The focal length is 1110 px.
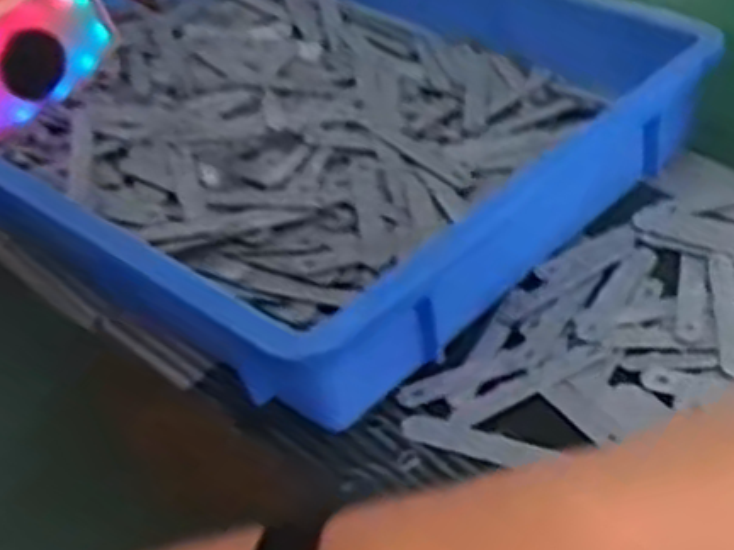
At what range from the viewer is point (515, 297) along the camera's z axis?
643 mm

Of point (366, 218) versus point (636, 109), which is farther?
point (366, 218)

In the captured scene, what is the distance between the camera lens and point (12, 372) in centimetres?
200.0

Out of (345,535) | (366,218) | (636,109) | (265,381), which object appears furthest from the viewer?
(366,218)

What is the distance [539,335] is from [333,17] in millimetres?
430

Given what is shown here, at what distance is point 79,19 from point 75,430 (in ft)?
4.211

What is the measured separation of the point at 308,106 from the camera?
82.3 centimetres

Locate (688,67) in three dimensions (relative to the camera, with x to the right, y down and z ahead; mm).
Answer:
(202, -131, 672)

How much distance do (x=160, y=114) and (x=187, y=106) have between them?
2.3 cm

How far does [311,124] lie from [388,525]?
477mm

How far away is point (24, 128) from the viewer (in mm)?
856

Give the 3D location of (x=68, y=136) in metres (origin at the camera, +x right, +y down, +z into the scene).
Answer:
(-0.207, -0.099, 0.825)

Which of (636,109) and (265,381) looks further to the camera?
(636,109)

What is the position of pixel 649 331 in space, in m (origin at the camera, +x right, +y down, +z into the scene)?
(0.155, 0.031, 0.595)

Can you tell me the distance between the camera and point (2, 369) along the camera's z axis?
198.6 centimetres

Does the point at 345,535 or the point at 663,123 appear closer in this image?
the point at 345,535

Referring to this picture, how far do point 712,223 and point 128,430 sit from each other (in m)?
1.558

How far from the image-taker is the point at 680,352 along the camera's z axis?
0.583m

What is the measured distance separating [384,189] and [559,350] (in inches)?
7.08

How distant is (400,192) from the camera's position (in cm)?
71.6

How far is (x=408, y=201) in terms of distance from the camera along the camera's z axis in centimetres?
70.5

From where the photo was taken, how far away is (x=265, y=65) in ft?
2.883

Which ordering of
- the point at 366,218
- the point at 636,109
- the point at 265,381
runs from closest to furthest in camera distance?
the point at 265,381
the point at 636,109
the point at 366,218
